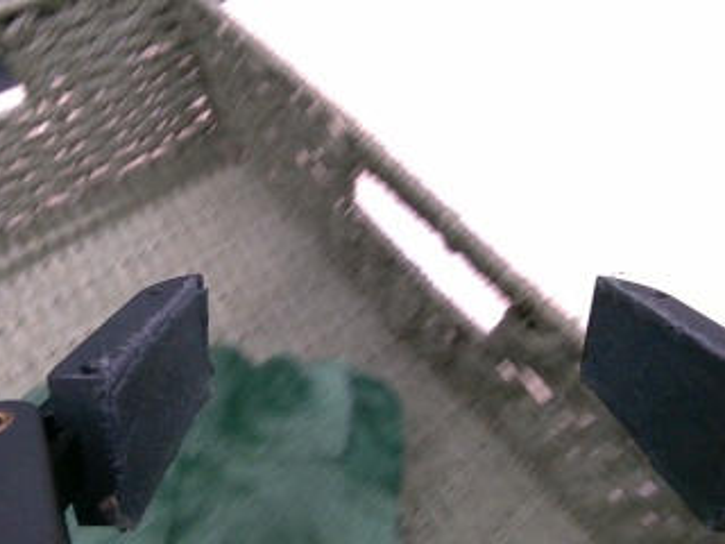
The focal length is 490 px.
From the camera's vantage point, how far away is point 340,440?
220mm

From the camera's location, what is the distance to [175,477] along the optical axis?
8.13 inches

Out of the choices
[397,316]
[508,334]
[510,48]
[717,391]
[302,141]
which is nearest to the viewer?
[717,391]

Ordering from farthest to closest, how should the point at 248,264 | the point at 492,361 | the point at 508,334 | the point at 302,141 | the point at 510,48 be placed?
the point at 510,48 → the point at 248,264 → the point at 302,141 → the point at 492,361 → the point at 508,334

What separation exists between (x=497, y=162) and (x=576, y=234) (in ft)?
0.234

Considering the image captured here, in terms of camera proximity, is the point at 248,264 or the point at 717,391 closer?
the point at 717,391

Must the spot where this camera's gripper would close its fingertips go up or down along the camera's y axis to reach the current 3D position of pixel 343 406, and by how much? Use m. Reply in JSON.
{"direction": "down", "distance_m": 0.055}

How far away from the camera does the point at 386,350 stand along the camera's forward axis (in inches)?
9.94

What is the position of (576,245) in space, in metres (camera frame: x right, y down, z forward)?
(0.130, -0.016, 0.300)

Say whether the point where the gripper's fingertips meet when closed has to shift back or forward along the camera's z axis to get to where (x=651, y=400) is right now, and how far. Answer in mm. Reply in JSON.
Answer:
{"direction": "back", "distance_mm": 33}

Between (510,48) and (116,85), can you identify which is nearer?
(116,85)

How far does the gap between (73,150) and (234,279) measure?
11.8 cm

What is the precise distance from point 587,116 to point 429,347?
0.234m

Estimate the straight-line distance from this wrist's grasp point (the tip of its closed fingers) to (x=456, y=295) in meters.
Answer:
0.087

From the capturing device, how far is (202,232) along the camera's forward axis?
0.941 ft

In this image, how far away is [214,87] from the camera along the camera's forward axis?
27.7 centimetres

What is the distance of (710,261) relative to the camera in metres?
0.299

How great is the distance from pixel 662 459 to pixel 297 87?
0.170 meters

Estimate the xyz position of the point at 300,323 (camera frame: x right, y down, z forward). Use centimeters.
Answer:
(-3.3, 2.7, 25.9)

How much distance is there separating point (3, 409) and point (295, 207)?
0.224 m

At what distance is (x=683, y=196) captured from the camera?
1.064ft

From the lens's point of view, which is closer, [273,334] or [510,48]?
[273,334]

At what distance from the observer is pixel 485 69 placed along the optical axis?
0.383 m

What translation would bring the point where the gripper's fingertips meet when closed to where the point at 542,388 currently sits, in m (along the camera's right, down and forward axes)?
(0.057, 0.034, 0.064)

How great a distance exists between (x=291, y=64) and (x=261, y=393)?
143mm

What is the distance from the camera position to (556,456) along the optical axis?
19.8 centimetres

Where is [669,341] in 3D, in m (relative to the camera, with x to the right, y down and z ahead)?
(0.047, 0.011, 0.076)
